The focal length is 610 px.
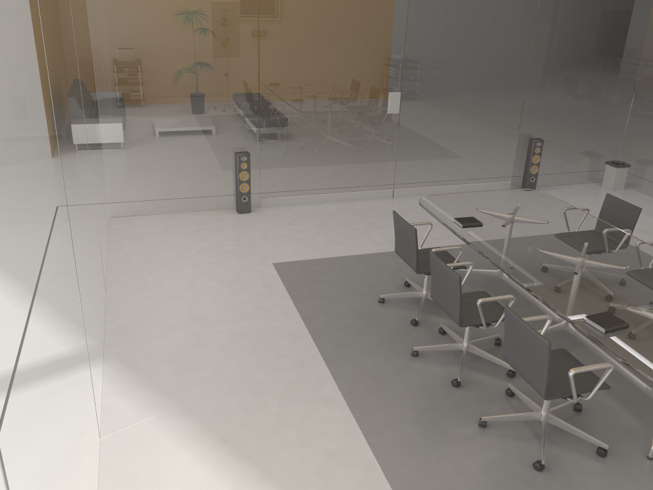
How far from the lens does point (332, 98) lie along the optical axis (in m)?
7.07

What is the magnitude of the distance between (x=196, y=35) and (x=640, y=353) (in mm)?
5134

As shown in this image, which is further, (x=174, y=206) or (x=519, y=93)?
(x=519, y=93)

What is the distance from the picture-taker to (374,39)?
6952mm

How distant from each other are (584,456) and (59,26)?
12.7ft

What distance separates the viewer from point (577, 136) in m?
8.32

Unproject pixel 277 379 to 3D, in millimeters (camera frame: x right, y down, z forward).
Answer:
(-336, 919, 4200)

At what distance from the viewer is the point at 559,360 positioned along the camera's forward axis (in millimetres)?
3766

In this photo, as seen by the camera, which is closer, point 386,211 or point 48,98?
point 48,98

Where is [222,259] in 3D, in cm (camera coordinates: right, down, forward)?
(-101, 14, 594)

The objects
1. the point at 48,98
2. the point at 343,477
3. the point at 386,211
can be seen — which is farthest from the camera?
the point at 386,211

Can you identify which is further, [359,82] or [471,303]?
[359,82]

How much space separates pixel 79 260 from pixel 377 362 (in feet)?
7.08

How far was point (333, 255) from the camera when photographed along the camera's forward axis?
612 centimetres

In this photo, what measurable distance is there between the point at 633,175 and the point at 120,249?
677 centimetres

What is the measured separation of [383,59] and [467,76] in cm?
113

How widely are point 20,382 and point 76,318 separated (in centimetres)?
142

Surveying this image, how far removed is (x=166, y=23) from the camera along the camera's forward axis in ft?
20.5

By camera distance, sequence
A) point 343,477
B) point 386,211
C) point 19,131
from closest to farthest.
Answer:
point 19,131 → point 343,477 → point 386,211

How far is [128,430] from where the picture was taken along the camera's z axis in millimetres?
3683

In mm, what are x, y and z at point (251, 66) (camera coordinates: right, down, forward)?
(-814, -1944, 6671)

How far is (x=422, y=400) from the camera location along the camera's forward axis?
4032 millimetres

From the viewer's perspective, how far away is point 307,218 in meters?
7.04
